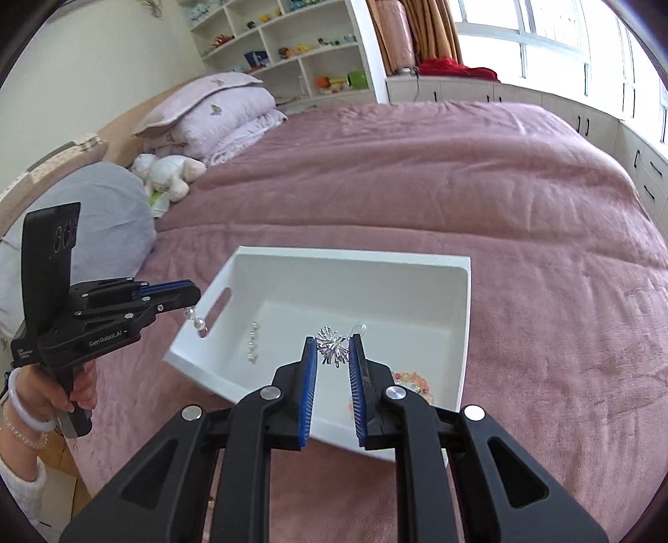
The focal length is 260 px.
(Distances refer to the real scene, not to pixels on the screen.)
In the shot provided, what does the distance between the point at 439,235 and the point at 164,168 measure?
102.0 centimetres

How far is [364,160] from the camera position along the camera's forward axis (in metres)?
0.55

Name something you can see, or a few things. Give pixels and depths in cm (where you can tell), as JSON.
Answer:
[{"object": "plush toy", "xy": [167, 173], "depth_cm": 80.1}, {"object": "pillow", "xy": [217, 113], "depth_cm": 84.8}, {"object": "silver tassel earring", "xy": [331, 349], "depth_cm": 13.4}, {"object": "grey cushion", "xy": [92, 204]}, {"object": "white bin", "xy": [355, 254], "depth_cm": 26.2}, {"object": "pearl drop earring", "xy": [196, 322], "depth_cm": 27.3}]

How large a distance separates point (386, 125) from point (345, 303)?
758 mm

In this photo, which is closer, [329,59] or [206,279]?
[206,279]

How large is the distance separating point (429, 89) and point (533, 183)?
1.35m

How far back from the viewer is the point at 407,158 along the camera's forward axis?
0.51m

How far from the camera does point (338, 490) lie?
0.19 metres

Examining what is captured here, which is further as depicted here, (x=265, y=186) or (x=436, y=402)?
(x=265, y=186)

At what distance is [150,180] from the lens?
2.668ft

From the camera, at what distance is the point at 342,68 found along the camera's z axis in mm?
1095

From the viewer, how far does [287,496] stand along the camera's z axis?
0.19 meters

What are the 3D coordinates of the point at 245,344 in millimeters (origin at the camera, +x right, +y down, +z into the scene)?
(-127, 95, 347)

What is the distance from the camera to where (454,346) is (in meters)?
0.26

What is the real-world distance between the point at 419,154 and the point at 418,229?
0.23m

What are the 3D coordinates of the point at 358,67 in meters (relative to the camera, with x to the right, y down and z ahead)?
(0.135, -1.158, 1.054)

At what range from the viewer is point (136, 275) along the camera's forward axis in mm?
598
